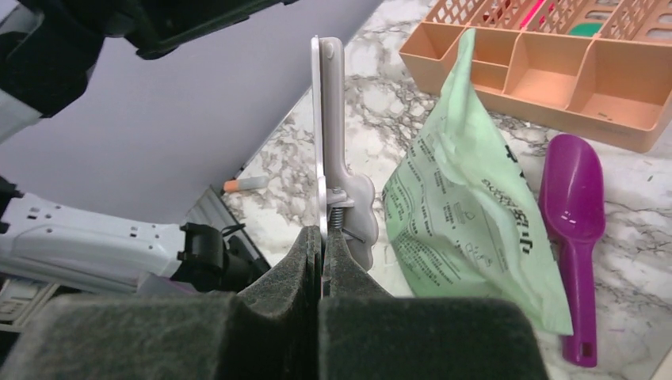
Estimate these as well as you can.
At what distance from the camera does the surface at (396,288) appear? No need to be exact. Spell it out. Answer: Eighteen inches.
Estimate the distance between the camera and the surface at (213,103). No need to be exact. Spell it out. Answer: Twenty-nine inches.
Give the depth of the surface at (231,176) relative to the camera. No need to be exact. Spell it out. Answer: Thirty-three inches.
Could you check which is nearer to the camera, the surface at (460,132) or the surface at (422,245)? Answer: The surface at (460,132).
